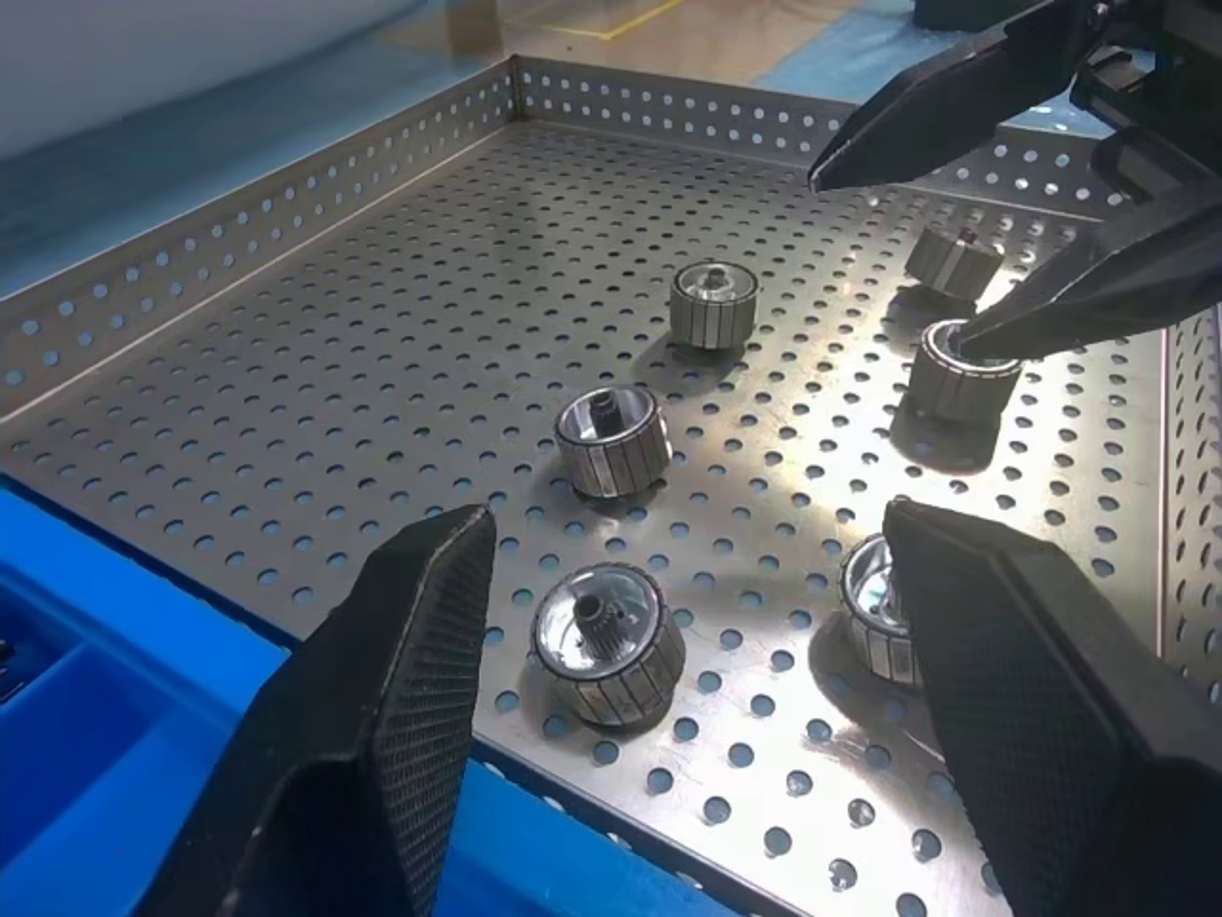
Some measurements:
will need to grip the metal roller at column 613, row 440, how wide is it
Use inches. Number only. 1.3
Give the depth of the metal roller at column 613, row 440 relative to the camera. Use inches. Number only. 9.1
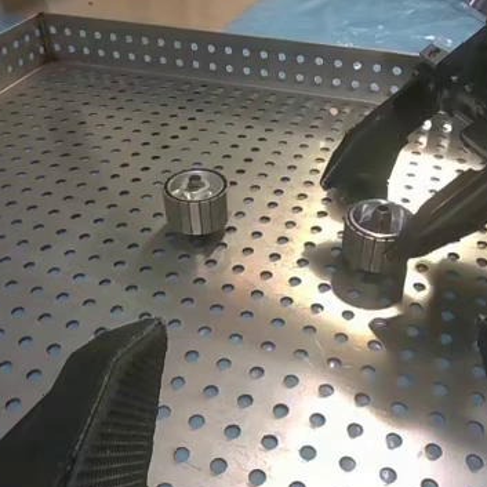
Give the depth of the metal roller at column 196, row 192 relative to the camera. Use inches. Number only. 11.0
